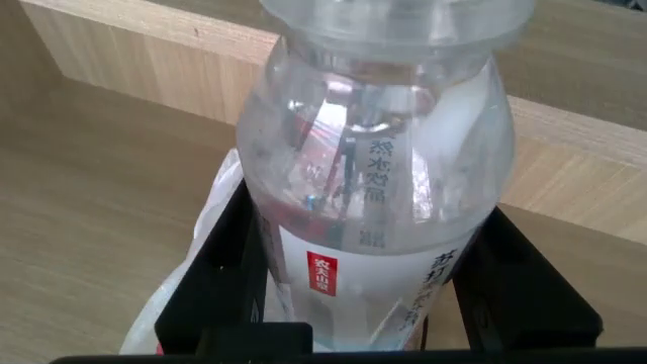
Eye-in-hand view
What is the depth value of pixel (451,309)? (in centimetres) roughly 34.5 centimetres
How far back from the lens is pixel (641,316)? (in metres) roughly 0.359 metres
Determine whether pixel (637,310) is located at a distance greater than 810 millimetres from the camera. no
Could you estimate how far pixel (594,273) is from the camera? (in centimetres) roughly 38.3 centimetres
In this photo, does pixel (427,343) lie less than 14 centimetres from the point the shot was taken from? no
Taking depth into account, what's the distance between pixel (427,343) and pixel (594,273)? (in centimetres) roughly 23.1 centimetres
